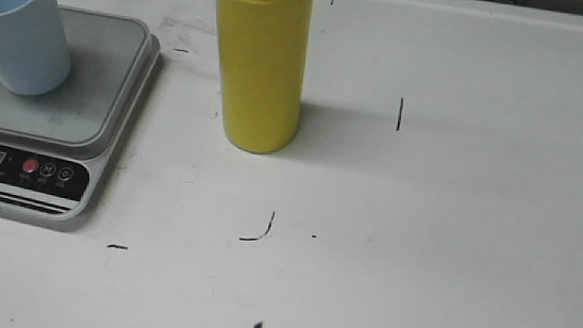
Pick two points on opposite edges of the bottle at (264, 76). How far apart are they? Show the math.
True size ≈ 6.0 cm
Endpoints: (220, 76), (302, 76)
Size in pixels = 302 - 220 = 82 px
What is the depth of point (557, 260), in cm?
39.0
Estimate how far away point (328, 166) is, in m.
0.435
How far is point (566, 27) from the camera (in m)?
0.511
